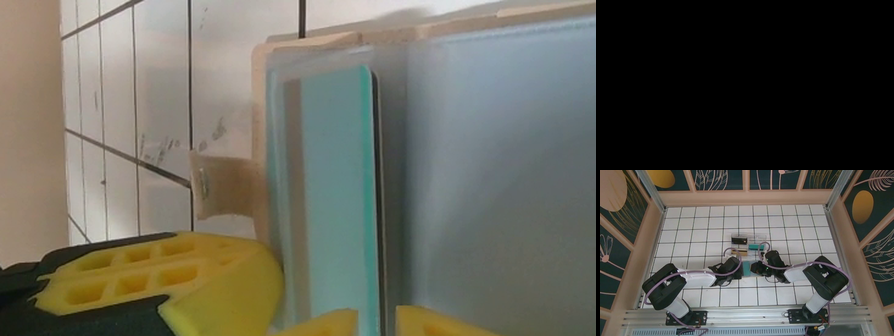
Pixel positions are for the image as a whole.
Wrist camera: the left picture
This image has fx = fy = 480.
the thin teal plastic card seen at 338,224 approach depth from the jaw tips:
3.5 centimeters.
gripper-frame in-plane gripper move to the thin teal plastic card seen at 338,224:
1.0 centimeters to the left and 0.1 centimeters up.
